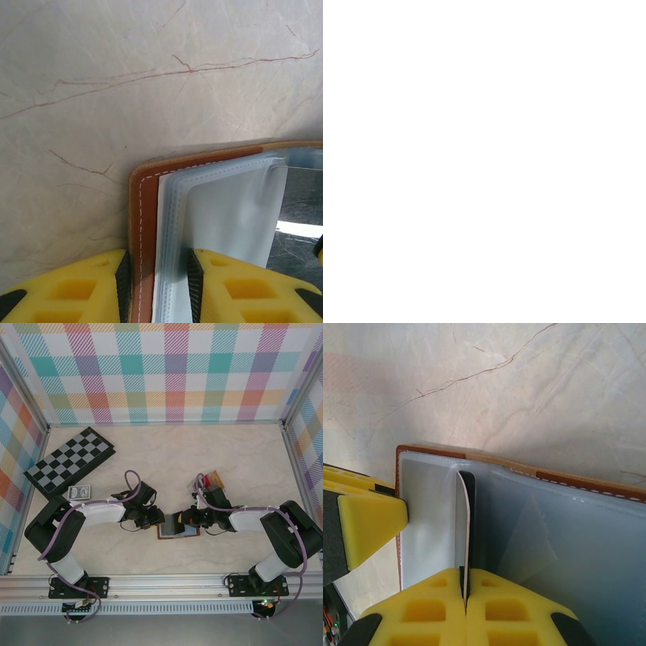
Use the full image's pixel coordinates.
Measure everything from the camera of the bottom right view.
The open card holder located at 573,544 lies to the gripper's right.
